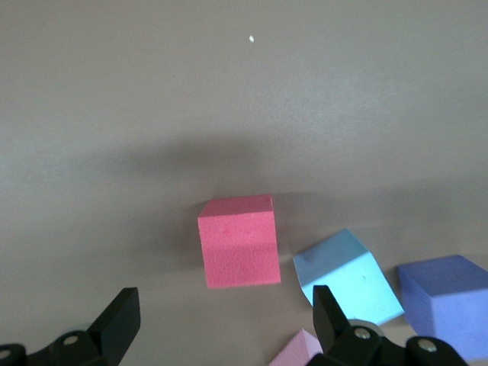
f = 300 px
Would the purple cube @ column 444, row 290 have to shift to the right or to the left to be centred horizontally in the shot?
(a) left
(b) right
Answer: a
To get to the pink block @ column 236, row 226 in this view, which way must the purple cube @ column 444, row 290 slide, left or right?
(a) left
(b) right
Answer: a
Left or right: which way does the light blue foam cube @ column 339, row 263 travel to reach the purple cube @ column 444, row 290 in this shot?
(a) left
(b) right
Answer: b
In the frame, which way do you look from the purple cube @ column 444, row 290 to find the pink block @ column 236, row 226: down or up?
(a) down
(b) up
Answer: b
Is the measured width of the pink block @ column 236, row 226 above 11 cm?
(a) No
(b) Yes
Answer: a
